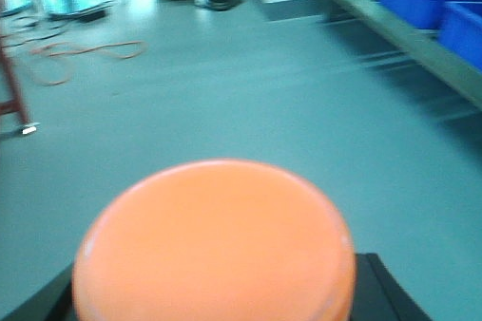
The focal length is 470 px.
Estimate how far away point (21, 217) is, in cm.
154.5
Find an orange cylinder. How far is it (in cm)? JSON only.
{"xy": [213, 257], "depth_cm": 9.6}
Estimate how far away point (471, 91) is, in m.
1.624
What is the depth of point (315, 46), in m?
2.510
